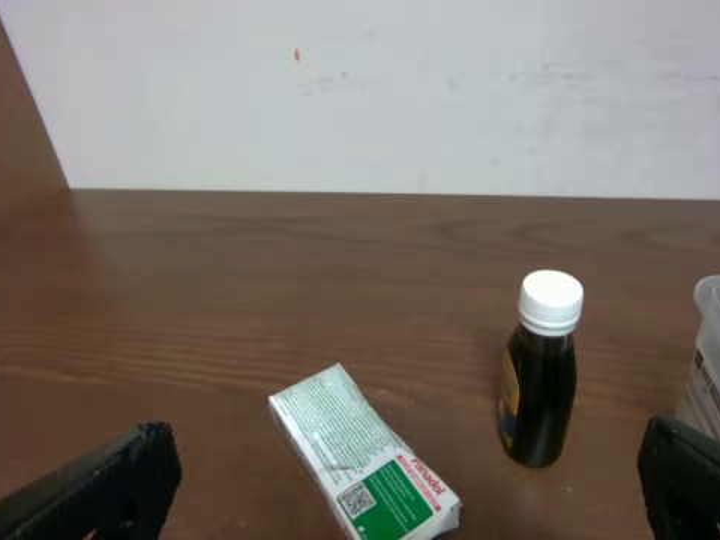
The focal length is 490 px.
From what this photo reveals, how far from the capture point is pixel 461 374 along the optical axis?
337 mm

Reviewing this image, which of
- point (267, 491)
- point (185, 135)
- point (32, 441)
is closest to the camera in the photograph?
point (267, 491)

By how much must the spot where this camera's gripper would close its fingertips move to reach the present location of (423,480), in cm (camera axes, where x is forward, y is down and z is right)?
(14.0, 6.9, 2.5)

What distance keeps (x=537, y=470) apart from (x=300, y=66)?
0.475m

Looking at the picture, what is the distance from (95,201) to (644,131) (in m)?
0.679

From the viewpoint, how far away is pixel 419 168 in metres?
0.590

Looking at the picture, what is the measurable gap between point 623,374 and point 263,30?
490 mm

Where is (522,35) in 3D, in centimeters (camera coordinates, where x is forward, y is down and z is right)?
(48.8, -24.2, 16.8)

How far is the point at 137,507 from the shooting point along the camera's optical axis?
0.291 feet

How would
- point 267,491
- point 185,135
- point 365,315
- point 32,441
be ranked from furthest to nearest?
point 185,135
point 365,315
point 32,441
point 267,491

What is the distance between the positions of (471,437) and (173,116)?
1.733 feet

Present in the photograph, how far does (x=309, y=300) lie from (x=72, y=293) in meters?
0.227

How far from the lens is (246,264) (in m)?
0.490

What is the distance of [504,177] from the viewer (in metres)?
0.574

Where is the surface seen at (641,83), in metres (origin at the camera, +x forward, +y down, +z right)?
(0.489, -0.197, 0.296)

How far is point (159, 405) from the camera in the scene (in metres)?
0.337

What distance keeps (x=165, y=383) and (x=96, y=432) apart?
5.1 centimetres

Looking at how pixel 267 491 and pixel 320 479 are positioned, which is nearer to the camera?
pixel 320 479

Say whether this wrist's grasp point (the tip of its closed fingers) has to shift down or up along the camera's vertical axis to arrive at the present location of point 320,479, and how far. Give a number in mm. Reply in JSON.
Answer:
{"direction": "down", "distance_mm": 70}

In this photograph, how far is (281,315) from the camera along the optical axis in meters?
0.414

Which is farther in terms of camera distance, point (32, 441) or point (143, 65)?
point (143, 65)

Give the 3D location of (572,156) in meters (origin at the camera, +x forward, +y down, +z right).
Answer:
(0.545, -0.131, 0.245)

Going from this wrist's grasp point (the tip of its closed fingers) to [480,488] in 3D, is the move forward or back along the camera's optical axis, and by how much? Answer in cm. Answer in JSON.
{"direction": "forward", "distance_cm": 16.7}

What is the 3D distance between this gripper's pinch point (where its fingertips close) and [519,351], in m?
0.166

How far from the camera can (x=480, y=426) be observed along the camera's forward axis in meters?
0.297

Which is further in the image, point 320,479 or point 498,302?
point 498,302

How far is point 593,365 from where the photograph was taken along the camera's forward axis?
33.2 cm
